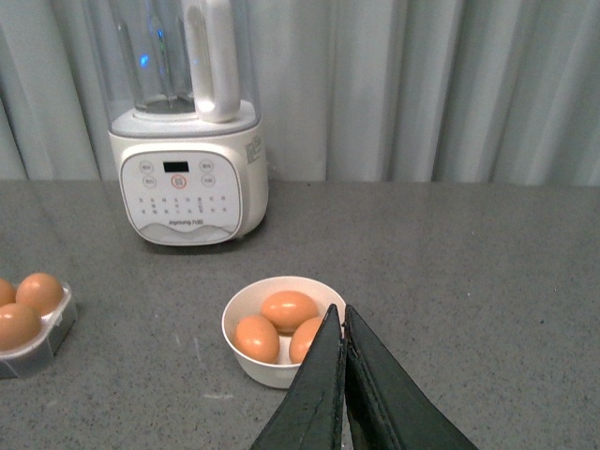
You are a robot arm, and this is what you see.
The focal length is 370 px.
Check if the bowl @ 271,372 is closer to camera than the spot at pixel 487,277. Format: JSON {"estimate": true}
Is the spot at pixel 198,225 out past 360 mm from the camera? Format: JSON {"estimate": true}
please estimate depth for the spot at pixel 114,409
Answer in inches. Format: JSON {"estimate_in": 12.7}
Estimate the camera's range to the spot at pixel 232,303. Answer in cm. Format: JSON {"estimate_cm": 36.8}
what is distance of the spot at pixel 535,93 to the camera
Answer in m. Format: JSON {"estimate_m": 0.693}
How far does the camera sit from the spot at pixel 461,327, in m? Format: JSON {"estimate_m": 0.402}
